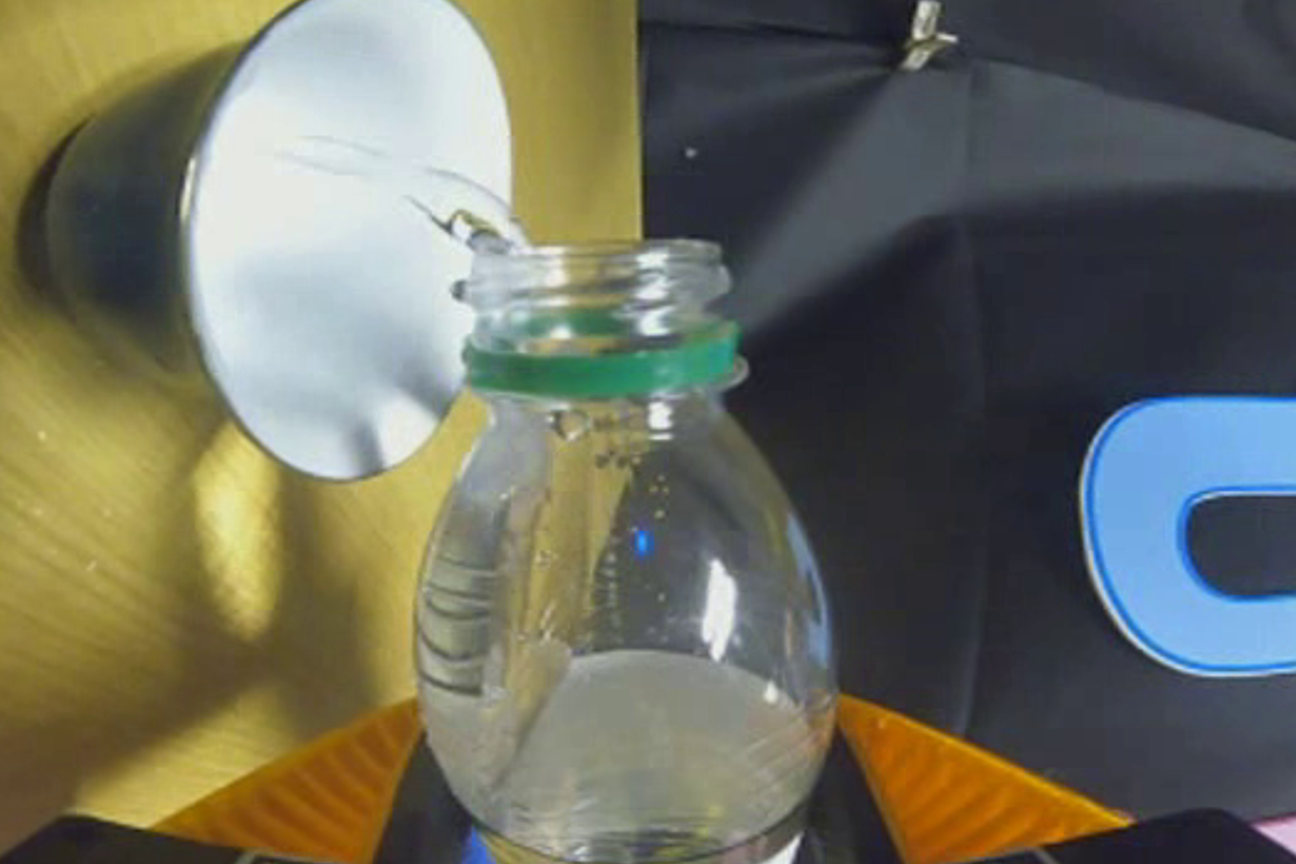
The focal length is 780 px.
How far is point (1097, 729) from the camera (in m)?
0.42
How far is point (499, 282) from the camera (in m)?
0.08
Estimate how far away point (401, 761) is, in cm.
10.6
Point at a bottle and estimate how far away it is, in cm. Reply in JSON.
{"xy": [623, 598], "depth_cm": 8.7}
